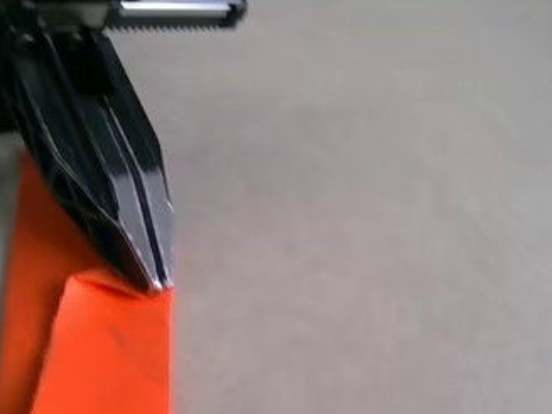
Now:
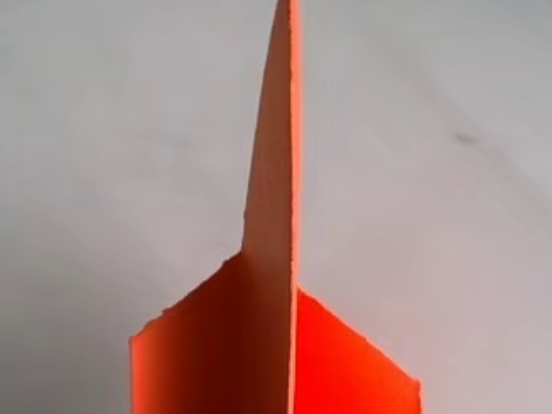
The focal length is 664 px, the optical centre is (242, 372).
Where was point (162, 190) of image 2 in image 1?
[390, 202]
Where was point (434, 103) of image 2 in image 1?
out of view
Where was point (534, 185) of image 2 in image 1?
out of view
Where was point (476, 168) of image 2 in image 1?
out of view
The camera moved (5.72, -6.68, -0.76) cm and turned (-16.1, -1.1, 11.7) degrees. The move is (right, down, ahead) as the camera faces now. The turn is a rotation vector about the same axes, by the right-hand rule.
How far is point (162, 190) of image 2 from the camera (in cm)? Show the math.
Same point in image 1: (390, 202)
Lens distortion: small
Without the rotation = (390, 202) rotated by (16.1, 1.1, -11.7) degrees = (360, -52)
Shift in y = -52 - 190 = -242 px
Pixels from centre = -52 - 372 = -424 px
Depth = (focal length * move down - pixels from centre * move ahead) / shift = (664 * (-6.68) - (-424) * (-0.76)) / (-242) = (-4435.52 - 322.24) / (-242) = -4757.76 / (-242) = 19.7 cm
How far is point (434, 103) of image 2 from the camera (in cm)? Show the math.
Same point in image 1: out of view, so can't triangulate
Depth by eye: about 20.3 cm
